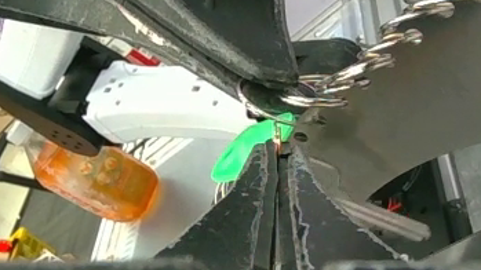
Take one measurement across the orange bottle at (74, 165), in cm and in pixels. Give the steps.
Physical size ≈ 18.0 cm
Endpoints: (27, 142), (152, 204)
Size in pixels = √((152 - 27)² + (204 - 142)²) = 140 px
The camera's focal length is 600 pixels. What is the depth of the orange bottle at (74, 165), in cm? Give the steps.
Depth = focal length × physical size / size in pixels = 600 × 18.0 / 140 = 77.1 cm
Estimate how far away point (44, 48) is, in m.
0.474
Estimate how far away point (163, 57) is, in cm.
18.5
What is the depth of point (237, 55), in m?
0.166
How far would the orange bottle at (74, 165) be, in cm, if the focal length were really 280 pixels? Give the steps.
Depth = focal length × physical size / size in pixels = 280 × 18.0 / 140 = 36.0 cm
